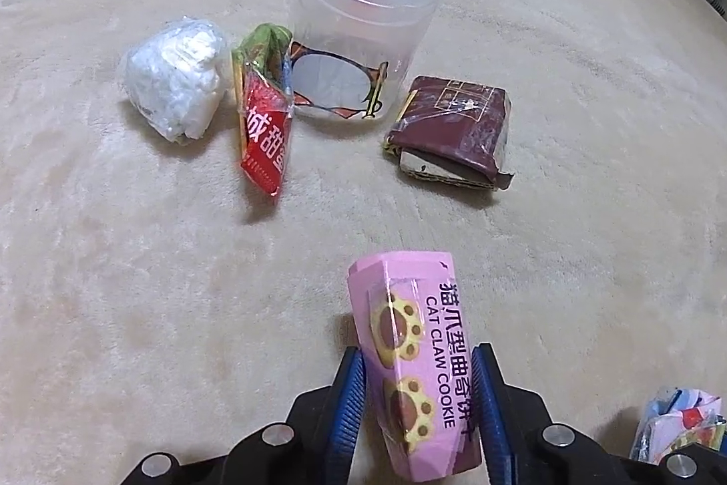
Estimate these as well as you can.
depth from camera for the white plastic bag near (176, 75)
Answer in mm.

128 mm.

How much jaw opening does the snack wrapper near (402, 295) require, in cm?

2.9 cm.

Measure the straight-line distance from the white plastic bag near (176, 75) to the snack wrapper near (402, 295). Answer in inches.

4.8 in.

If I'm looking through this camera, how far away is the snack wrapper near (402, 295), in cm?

11.0 cm.

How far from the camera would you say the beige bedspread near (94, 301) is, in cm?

11.9 cm.

